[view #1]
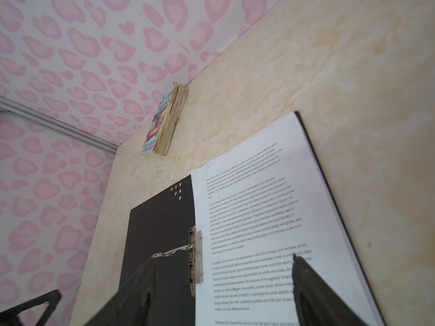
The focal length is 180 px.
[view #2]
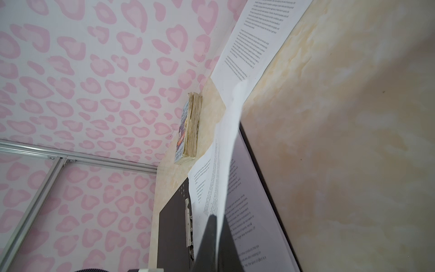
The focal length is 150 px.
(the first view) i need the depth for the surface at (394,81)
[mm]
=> 190
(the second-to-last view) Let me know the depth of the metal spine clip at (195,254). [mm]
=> 301
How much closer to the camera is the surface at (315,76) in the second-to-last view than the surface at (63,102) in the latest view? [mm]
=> 266
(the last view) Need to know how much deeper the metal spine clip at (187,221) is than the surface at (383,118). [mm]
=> 214
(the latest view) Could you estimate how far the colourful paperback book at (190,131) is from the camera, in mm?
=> 439
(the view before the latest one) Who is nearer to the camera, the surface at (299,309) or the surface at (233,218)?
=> surface at (299,309)
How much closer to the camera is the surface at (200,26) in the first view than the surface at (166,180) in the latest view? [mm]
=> 159
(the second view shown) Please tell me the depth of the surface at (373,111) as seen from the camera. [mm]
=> 135
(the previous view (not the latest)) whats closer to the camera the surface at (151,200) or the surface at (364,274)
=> surface at (364,274)
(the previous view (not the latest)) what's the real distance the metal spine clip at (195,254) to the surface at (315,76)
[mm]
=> 316
